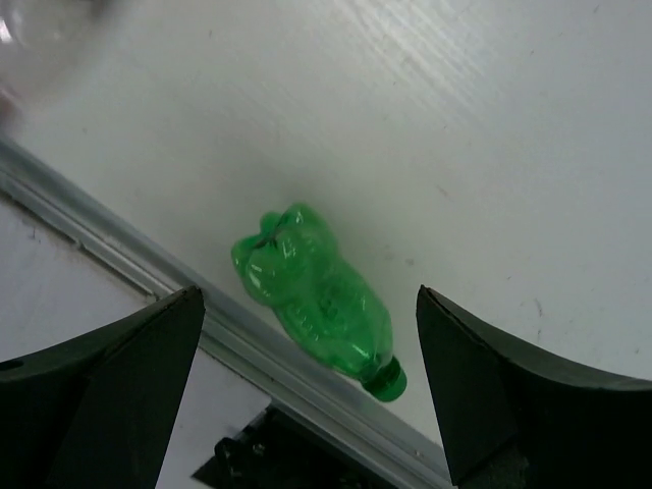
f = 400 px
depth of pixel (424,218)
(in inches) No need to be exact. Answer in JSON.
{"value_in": 10}
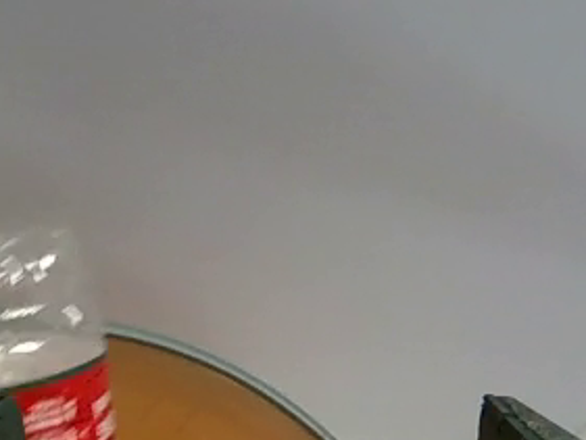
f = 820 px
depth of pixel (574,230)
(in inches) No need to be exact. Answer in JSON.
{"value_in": 19}
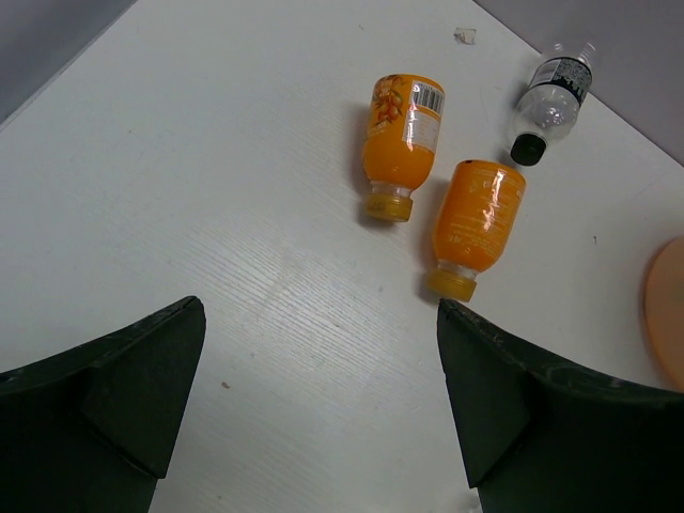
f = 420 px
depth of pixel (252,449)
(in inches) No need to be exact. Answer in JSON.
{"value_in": 13}
